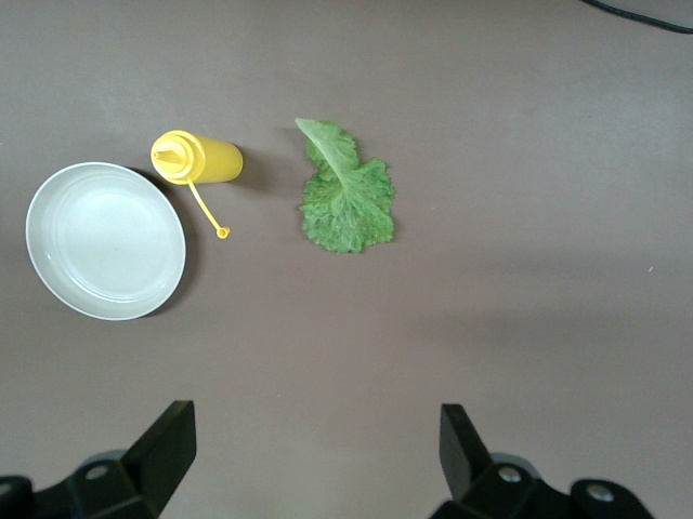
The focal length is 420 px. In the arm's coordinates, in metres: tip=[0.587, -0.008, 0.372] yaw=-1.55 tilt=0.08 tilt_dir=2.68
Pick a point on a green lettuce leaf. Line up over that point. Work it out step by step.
Green lettuce leaf: at (350, 194)
Where the gripper would land: (348, 254)
Gap right in the image ≈ 0.005 m
Gap up in the image ≈ 0.076 m
Image right, in the arm's axes = (cos(yaw), sin(yaw)) = (cos(-1.55), sin(-1.55)) = (0.021, -1.000)
Image up, in the arm's axes = (-sin(yaw), cos(yaw)) = (1.000, 0.021)
Move = gap right × image right + gap up × image up = 0.005 × (0.021, -1.000) + 0.076 × (1.000, 0.021) = (0.076, -0.003) m
New position = tip + move = (0.587, -0.008) + (0.076, -0.003) = (0.663, -0.011) m
Length of the move = √(0.076² + (-0.003)²) = 0.076 m
Lined up already (within 0.02 m)? 0.076 ≥ 0.02, so no
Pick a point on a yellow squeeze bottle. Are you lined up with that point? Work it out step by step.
Yellow squeeze bottle: at (191, 159)
Where the gripper would land: (348, 254)
Gap right in the image ≈ -0.131 m
Gap up in the image ≈ 0.111 m
Image right, in the arm's axes = (cos(yaw), sin(yaw)) = (cos(-1.55), sin(-1.55)) = (0.021, -1.000)
Image up, in the arm's axes = (-sin(yaw), cos(yaw)) = (1.000, 0.021)
Move = gap right × image right + gap up × image up = -0.131 × (0.021, -1.000) + 0.111 × (1.000, 0.021) = (0.108, 0.133) m
New position = tip + move = (0.587, -0.008) + (0.108, 0.133) = (0.695, 0.125) m
Length of the move = √(0.108² + 0.133²) = 0.171 m
Lined up (within 0.02 m)? 0.171 ≥ 0.02, so no
